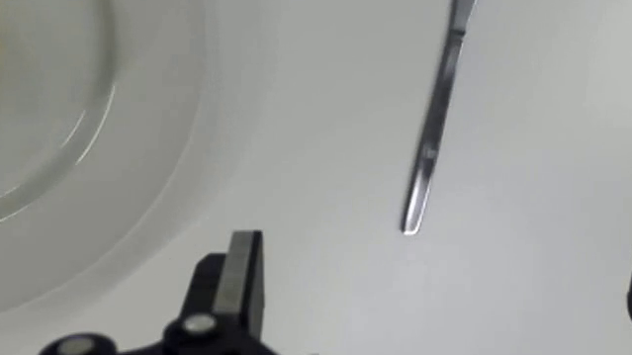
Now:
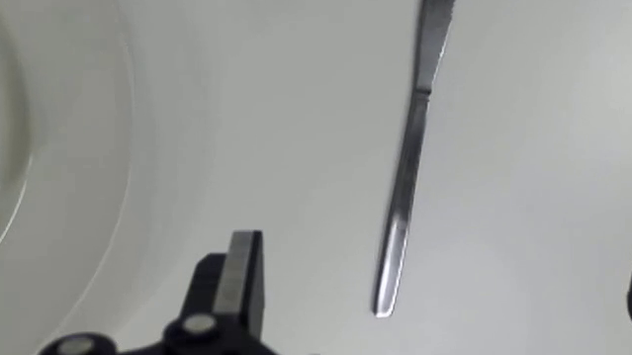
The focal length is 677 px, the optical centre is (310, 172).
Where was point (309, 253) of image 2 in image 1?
[347, 176]
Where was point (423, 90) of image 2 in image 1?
[458, 31]
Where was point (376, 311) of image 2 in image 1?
[403, 229]
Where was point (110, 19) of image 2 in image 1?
out of view
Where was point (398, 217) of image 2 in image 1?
[428, 146]
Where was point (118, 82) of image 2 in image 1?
[195, 13]
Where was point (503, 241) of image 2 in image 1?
[521, 175]
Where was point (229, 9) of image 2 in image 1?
out of view
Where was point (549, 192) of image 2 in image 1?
[565, 133]
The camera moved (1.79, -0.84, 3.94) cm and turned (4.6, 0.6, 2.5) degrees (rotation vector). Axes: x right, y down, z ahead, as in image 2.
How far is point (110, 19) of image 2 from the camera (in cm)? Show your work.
In image 1: out of view, so can't triangulate
Depth by eye ≈ 25.3 cm
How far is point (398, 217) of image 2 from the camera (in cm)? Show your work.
In image 1: (428, 146)
Lens distortion: small
Without the rotation = (428, 146) rotated by (-4.6, -0.6, -2.5) degrees = (421, 195)
Shift in x = 421 − 398 = 23 px
Pixels from centre = 421 − 310 = 111 px
Depth = (focal length × move right − pixels from centre × move ahead) / shift = (677 × 1.79 − 111 × 3.94) / 23 = (1211.83 − 437.34) / 23 = 774.49 / 23 = 33.7 cm
